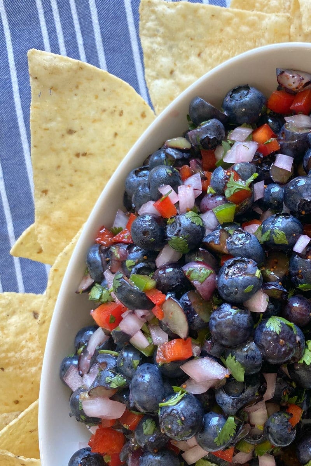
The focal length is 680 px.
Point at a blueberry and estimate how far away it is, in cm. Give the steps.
Location: (243, 104)
Edges: (223, 110), (266, 98)
Size in the image = sqrt((266 - 223)^2 + (110 - 98)^2) = 45 px
Real size: about 1.5 cm
Distance = focal length * real size / size in the image = 680 * 1.5 / 45 = 22.7 cm
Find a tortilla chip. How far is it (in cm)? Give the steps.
Location: (77, 140)
Edges: (54, 258), (88, 65)
Size in the image = sqrt((88 - 54)^2 + (258 - 65)^2) = 196 px
Real size: about 7.5 cm
Distance = focal length * real size / size in the image = 680 * 7.5 / 196 = 26.0 cm
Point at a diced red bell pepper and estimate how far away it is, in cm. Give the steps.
Location: (109, 315)
Edges: (94, 319), (126, 309)
Size in the image = sqrt((126 - 94)^2 + (319 - 309)^2) = 34 px
Real size: about 1.1 cm
Distance = focal length * real size / size in the image = 680 * 1.1 / 34 = 22.0 cm
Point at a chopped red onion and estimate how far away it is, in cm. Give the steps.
Location: (205, 369)
Edges: (180, 366), (229, 372)
Size in the image = sqrt((229 - 180)^2 + (372 - 366)^2) = 49 px
Real size: about 1.5 cm
Distance = focal length * real size / size in the image = 680 * 1.5 / 49 = 20.8 cm
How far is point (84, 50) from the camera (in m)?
0.294
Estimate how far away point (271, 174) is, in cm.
22.0
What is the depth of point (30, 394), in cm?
26.4
